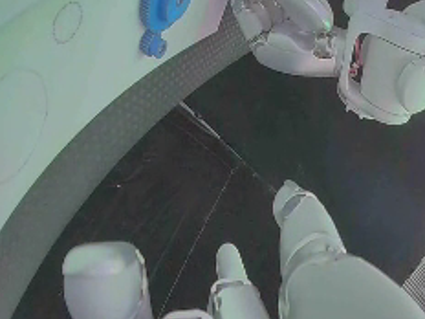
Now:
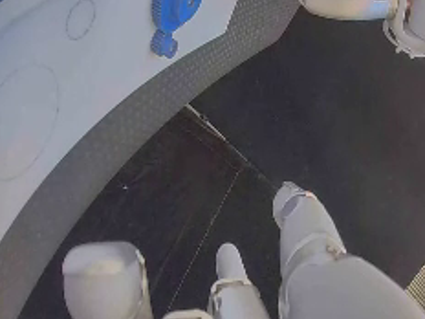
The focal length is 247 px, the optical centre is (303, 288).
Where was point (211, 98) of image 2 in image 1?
[204, 96]
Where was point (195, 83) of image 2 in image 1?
[186, 82]
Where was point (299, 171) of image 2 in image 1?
[294, 169]
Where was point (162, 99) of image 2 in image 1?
[153, 99]
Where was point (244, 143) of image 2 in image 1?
[239, 141]
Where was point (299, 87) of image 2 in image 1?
[294, 84]
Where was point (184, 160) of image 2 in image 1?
[178, 158]
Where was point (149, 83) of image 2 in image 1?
[139, 83]
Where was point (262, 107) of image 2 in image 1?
[257, 105]
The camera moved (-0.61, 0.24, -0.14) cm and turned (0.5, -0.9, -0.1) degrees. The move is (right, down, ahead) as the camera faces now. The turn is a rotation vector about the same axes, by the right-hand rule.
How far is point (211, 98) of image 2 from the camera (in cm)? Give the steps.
Same point in image 1: (204, 96)
Lens distortion: too large to triangulate
Depth by eye ≈ 79.2 cm
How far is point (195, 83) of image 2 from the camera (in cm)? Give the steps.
Same point in image 1: (186, 82)
Lens distortion: too large to triangulate
Depth by eye ≈ 30.4 cm
